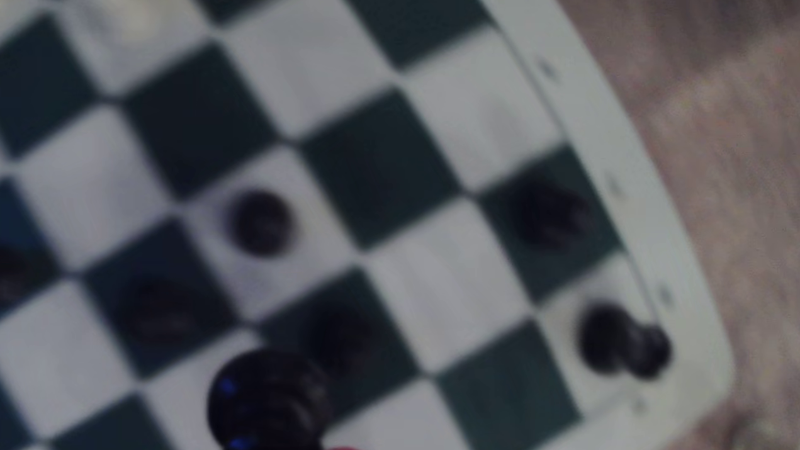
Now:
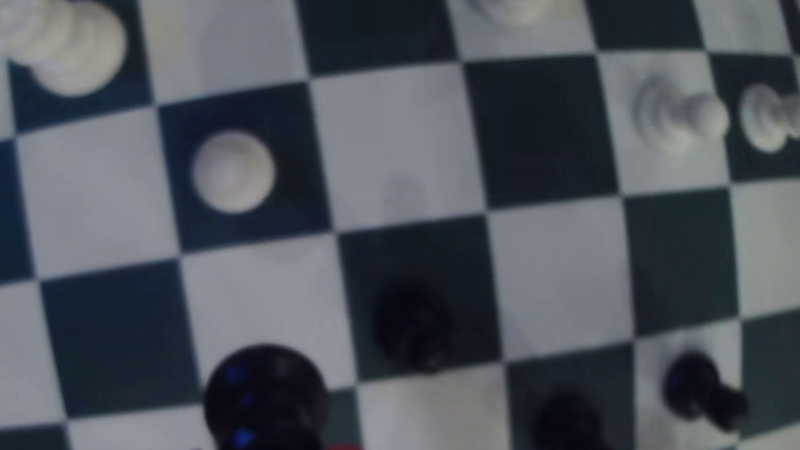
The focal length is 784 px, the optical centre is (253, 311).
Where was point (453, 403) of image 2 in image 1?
[90, 317]
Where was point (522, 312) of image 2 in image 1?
[118, 228]
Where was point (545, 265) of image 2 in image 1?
[126, 186]
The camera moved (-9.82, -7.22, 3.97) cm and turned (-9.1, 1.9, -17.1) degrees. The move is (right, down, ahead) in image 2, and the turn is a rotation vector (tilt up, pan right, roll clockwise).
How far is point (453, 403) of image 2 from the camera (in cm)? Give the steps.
In image 1: (90, 317)
Lens distortion: small
With the camera's turn undone = (90, 317) rotated by (9.1, -1.9, 17.1) degrees = (84, 139)
Shift in x = 84 - 453 = -369 px
Pixels from centre = 84 - 253 = -169 px
Depth = (focal length × move right - pixels from centre × move ahead) / shift = (784 × (-9.82) - (-169) × 3.97) / (-369) = (-7698.88 - (-670.93)) / (-369) = -7027.95 / (-369) = 19.0 cm
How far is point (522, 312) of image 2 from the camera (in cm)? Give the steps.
In image 1: (118, 228)
Lens distortion: too large to triangulate
Depth ≈ 18.0 cm
